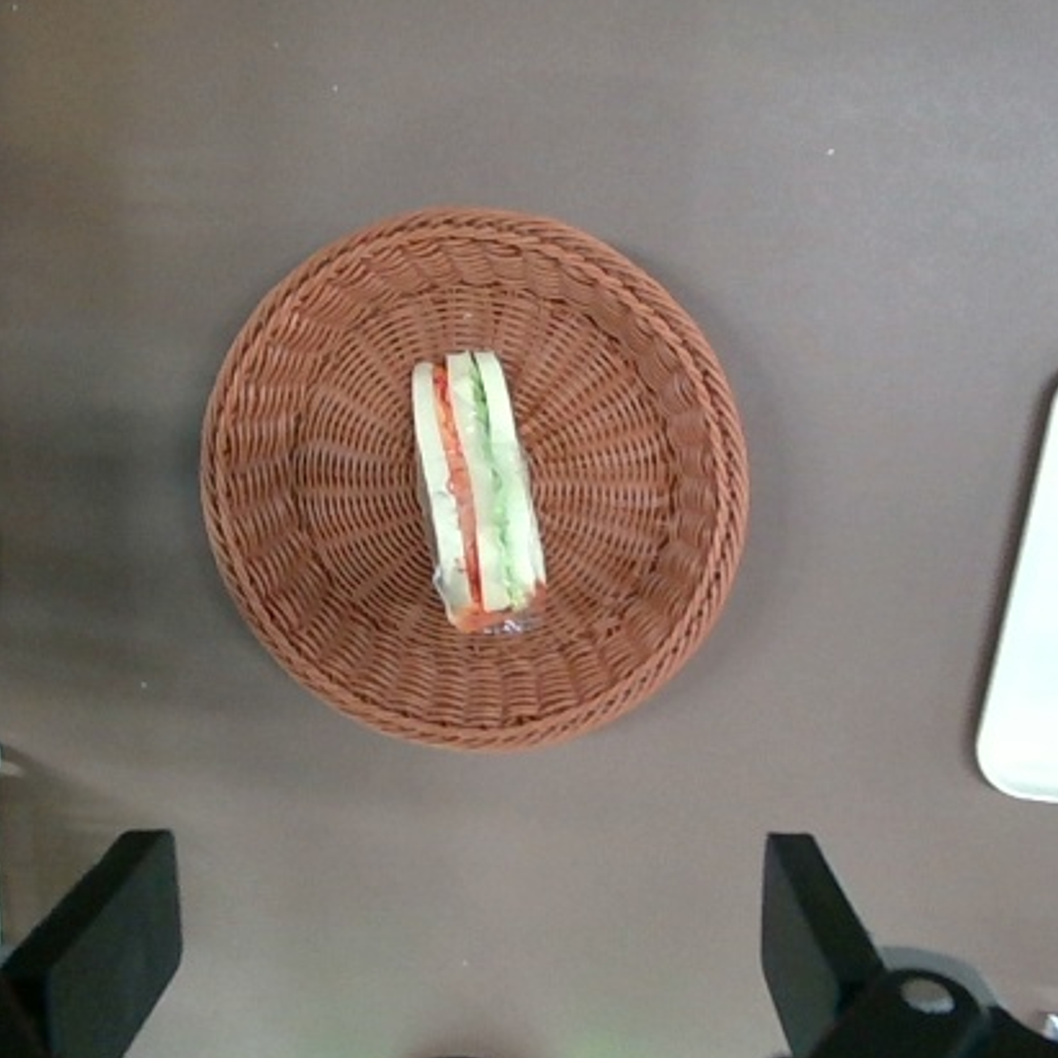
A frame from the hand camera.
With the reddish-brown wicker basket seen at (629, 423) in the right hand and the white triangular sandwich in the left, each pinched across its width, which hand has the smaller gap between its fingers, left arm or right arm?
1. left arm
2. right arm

1

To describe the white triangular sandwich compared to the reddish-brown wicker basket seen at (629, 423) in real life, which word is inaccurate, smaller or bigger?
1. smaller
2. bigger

2

